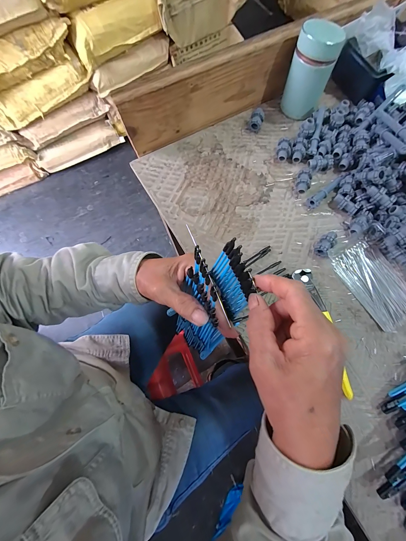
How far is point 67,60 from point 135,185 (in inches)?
20.02

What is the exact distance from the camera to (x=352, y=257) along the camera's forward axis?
0.342 metres

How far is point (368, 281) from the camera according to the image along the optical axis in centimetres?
33.1

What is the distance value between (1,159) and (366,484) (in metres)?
1.556

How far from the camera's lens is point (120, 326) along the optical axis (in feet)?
1.754

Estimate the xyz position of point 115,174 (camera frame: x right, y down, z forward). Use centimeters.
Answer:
(-43.9, -49.6, 131.6)

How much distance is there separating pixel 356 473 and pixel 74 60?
4.806 feet

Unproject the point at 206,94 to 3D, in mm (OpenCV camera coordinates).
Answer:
(9, -272, 380)

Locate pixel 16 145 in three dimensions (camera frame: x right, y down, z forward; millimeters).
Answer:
(-792, -538, 1143)

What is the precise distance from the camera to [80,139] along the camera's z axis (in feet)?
4.057

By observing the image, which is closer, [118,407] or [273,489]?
[273,489]

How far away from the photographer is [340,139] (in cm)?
38.8

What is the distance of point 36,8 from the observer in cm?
87.3

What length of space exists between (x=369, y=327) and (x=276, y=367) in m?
0.234

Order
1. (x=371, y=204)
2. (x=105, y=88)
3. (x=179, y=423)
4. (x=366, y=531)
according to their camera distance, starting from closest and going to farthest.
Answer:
(x=366, y=531) < (x=371, y=204) < (x=179, y=423) < (x=105, y=88)

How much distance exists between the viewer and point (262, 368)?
0.535ft

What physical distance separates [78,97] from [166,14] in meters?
0.488

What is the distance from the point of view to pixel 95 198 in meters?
1.277

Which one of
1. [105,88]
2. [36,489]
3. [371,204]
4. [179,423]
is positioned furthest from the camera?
[105,88]

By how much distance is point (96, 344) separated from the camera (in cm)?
49.8

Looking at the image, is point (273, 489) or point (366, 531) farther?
point (366, 531)

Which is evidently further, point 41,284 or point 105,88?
point 105,88

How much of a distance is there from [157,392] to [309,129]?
623 millimetres
